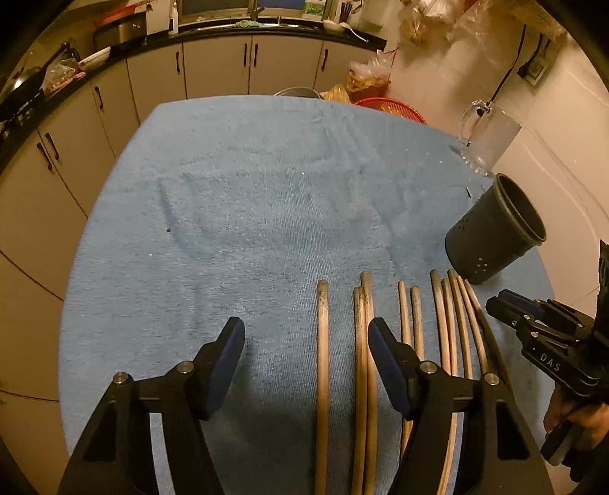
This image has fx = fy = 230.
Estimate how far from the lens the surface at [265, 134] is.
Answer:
Approximately 266 millimeters
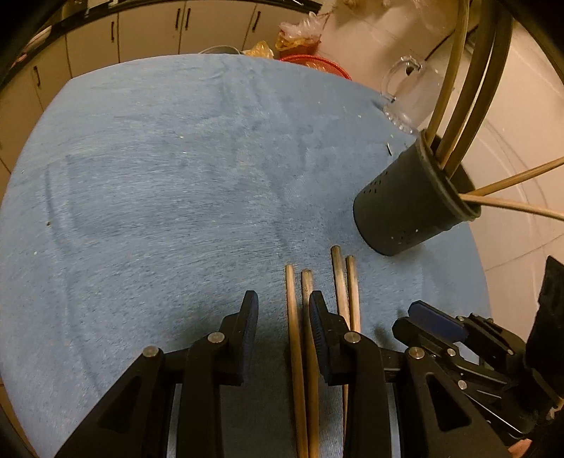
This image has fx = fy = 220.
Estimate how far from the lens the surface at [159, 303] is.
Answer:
Approximately 117 millimeters
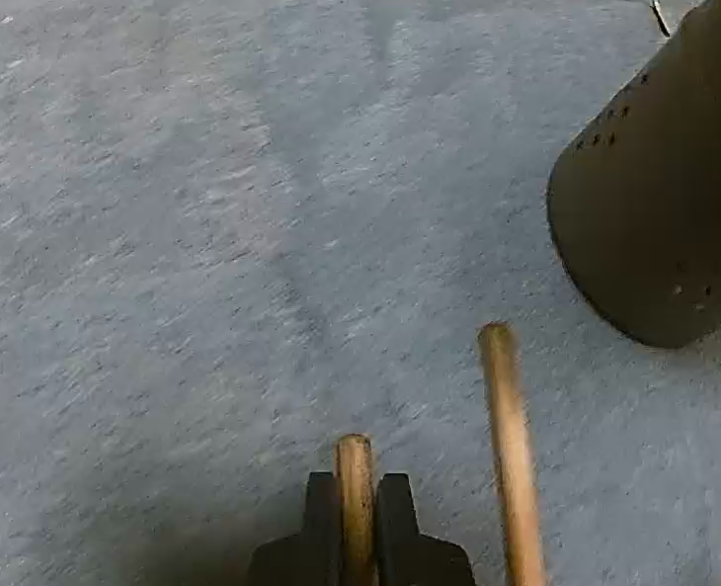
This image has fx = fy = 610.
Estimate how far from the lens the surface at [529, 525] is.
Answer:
Approximately 130 millimeters
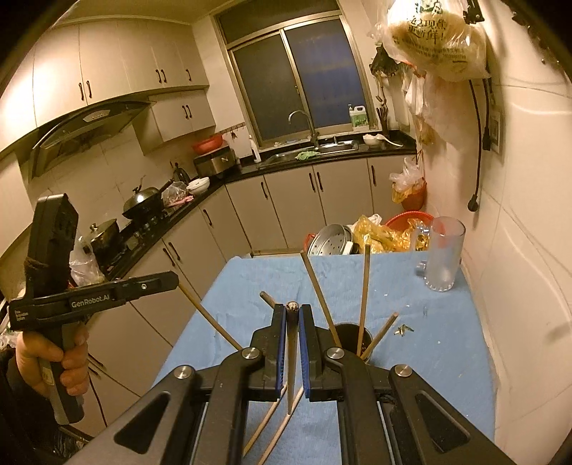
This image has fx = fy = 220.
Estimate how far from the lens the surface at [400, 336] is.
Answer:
Approximately 362 millimeters
